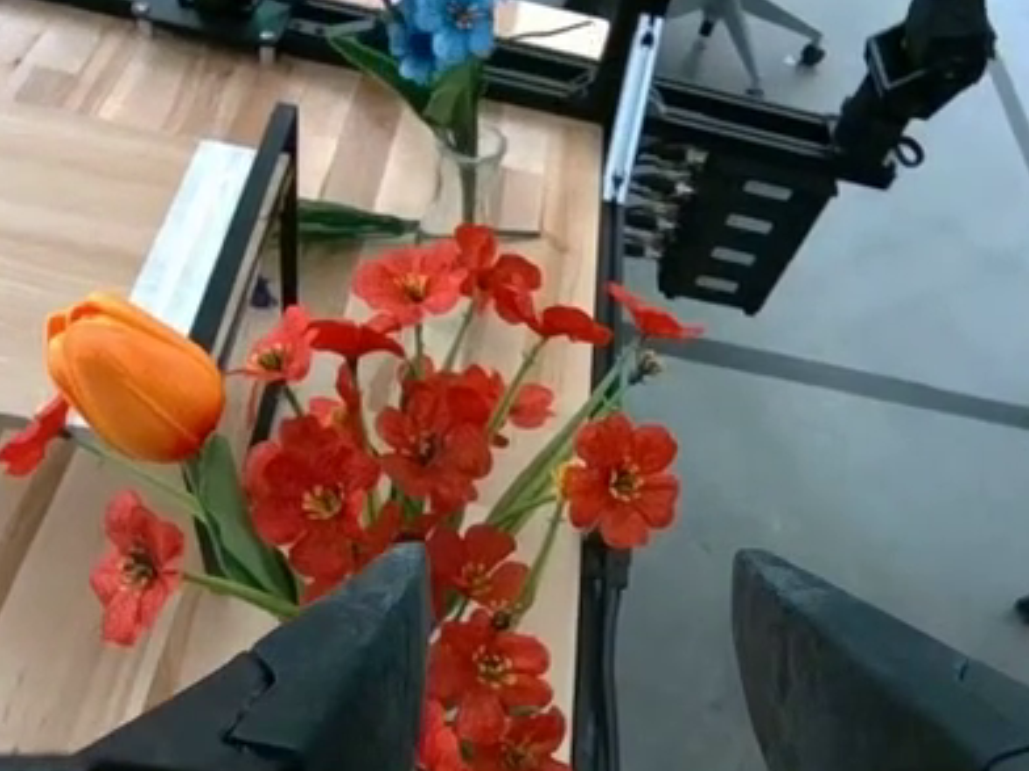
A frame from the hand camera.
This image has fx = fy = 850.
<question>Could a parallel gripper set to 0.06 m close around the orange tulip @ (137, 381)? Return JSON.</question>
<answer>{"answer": true}</answer>
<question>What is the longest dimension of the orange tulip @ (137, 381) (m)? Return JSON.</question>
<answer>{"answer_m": 0.04}</answer>
